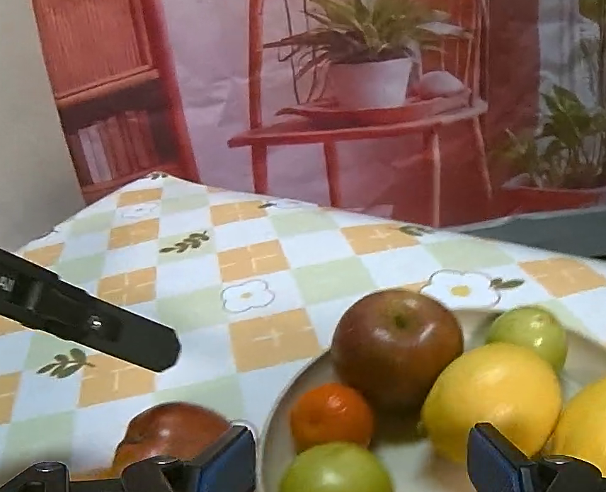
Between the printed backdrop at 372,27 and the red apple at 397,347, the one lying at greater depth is the printed backdrop.
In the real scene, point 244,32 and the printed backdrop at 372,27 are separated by 8.1 inches, point to point.
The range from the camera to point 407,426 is 10.0 inches.
